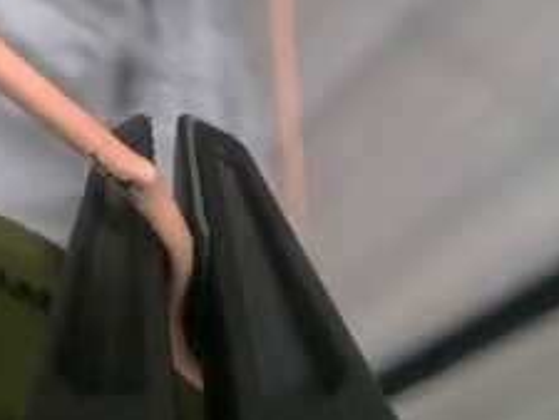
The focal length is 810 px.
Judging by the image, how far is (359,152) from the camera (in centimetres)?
113.3

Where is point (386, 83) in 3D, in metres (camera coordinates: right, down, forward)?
(0.127, -0.160, 1.050)

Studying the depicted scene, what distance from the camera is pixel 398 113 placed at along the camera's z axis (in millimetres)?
1076

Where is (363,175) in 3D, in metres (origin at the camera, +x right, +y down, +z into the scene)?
(0.109, -0.051, 1.160)

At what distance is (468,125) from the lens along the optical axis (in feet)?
3.51

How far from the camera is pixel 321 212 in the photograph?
1219mm

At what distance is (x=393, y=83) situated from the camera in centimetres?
104.7

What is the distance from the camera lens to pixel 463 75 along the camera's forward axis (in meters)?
1.02

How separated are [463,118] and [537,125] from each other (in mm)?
84

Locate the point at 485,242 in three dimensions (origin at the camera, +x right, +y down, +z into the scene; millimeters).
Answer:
(273, 41, 1200)

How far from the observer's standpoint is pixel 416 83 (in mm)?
1041

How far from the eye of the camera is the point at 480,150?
3.583ft

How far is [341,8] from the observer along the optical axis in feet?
3.23
